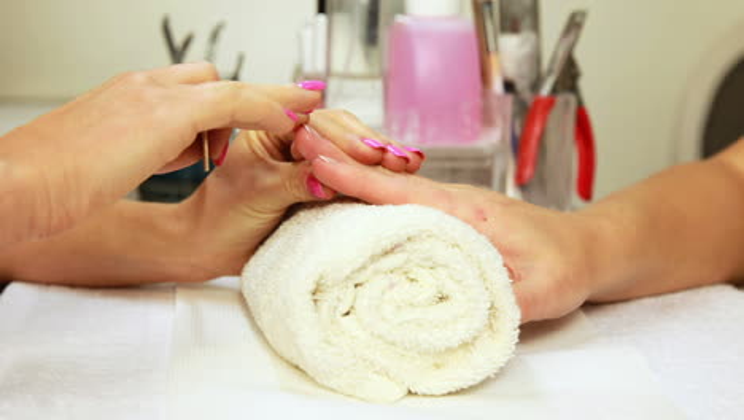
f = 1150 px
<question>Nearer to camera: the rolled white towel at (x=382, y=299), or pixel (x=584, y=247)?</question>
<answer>the rolled white towel at (x=382, y=299)</answer>
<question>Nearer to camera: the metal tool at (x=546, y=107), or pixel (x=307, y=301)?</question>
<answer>pixel (x=307, y=301)</answer>
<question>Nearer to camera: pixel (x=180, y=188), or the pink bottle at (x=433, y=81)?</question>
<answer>the pink bottle at (x=433, y=81)</answer>
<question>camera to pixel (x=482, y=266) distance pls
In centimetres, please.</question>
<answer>approx. 59.2 centimetres</answer>
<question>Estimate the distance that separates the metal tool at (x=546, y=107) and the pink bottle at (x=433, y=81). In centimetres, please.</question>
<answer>approx. 8.8 centimetres</answer>
